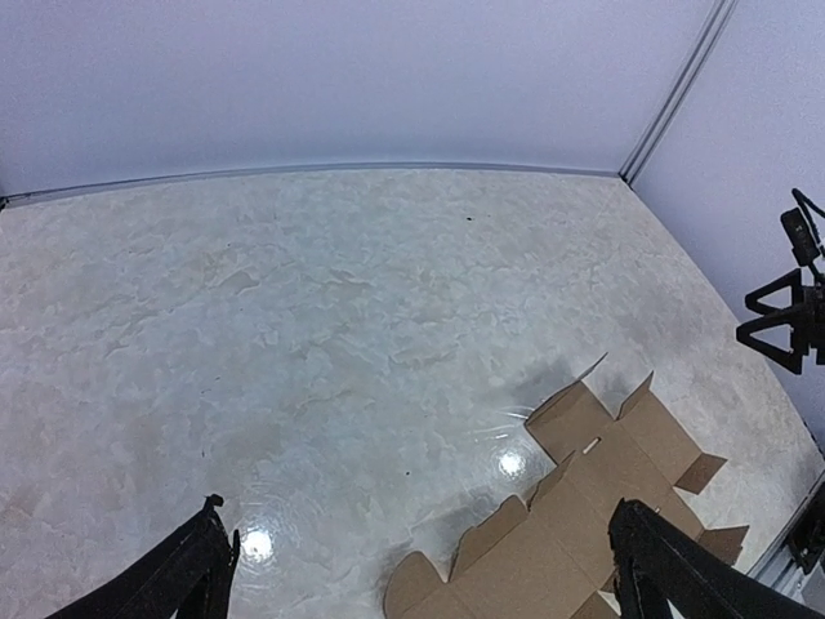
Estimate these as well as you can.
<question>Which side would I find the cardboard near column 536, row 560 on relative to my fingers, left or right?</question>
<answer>Right</answer>
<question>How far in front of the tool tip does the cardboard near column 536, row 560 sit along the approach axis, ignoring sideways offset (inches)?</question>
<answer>About 6.0 in</answer>
